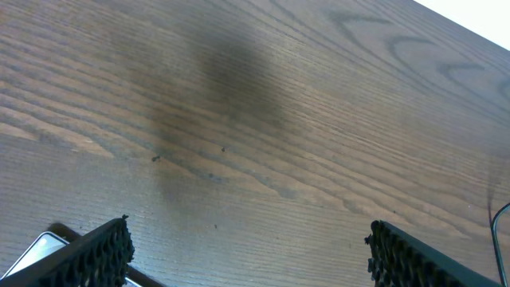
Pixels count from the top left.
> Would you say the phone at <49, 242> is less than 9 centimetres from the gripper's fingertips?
No.
